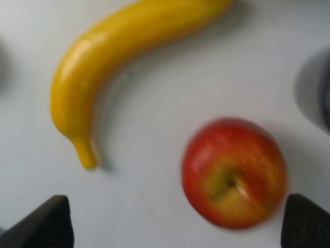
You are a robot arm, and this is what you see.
How do I reposition the tool tip sideways and up or down so it's aimed at the banana at column 113, row 57 (m)? Round it. Tell me briefly. -> Just 0.05 m to the left and 0.03 m up.
How far must the end effector move forward until its tips are level with the red apple at column 235, row 173 (m)? Round it. Tell me briefly. -> Approx. 0.09 m.
how far do I still have to push forward to be even with the banana at column 113, row 57
Answer in m. Round it. Tell me briefly. -> 0.17 m along the approach axis.
Whether the red apple at column 235, row 173 is to the gripper's right. Reply YES or NO. -> YES
